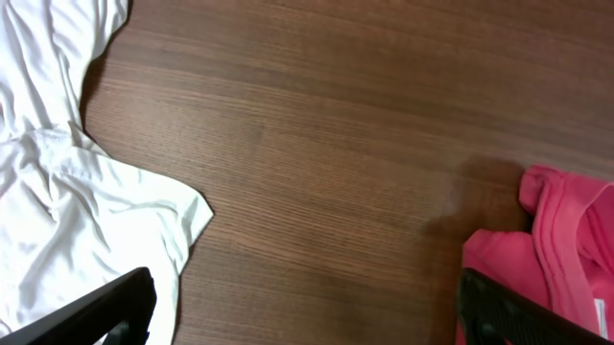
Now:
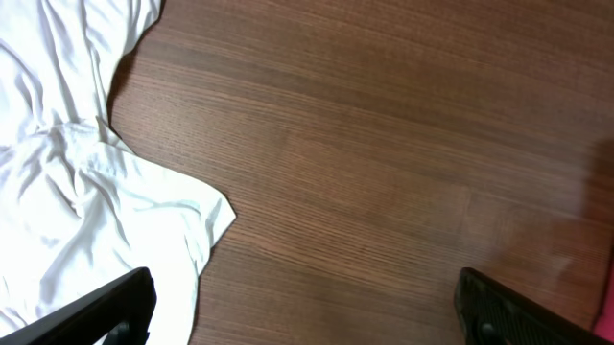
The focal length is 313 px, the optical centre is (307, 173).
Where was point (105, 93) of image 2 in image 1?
[76, 98]
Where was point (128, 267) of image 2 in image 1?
[108, 269]
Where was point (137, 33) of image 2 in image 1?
[106, 35]
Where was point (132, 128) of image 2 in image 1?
[107, 132]
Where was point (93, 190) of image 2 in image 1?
[68, 194]
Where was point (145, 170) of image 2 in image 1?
[120, 172]
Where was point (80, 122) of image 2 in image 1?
[52, 127]
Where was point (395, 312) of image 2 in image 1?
[380, 304]
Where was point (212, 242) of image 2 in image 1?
[190, 241]
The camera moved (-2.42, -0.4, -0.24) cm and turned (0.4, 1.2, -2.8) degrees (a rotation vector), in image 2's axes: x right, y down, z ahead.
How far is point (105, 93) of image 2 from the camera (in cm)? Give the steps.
In image 1: (76, 98)
Lens distortion: small
Corrected for the turn = (76, 98) rotated by (-0.4, -1.2, 2.8) degrees = (70, 88)
Shift in x = 70 - 105 = -35 px
Pixels from centre = 70 - 307 = -237 px
Depth = (focal length * move right - pixels from centre * move ahead) / shift = (313 * (-2.42) - (-237) * (-0.24)) / (-35) = (-757.46 - 56.88) / (-35) = -814.34 / (-35) = 23.3 cm
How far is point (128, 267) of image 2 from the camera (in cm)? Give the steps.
In image 1: (108, 269)
Lens distortion: small
Corrected for the turn = (108, 269) rotated by (-0.4, -1.2, 2.8) degrees = (94, 263)
Shift in x = 94 - 128 = -34 px
Pixels from centre = 94 - 307 = -213 px
Depth = (focal length * move right - pixels from centre * move ahead) / shift = (313 * (-2.42) - (-213) * (-0.24)) / (-34) = (-757.46 - 51.12) / (-34) = -808.58 / (-34) = 23.8 cm
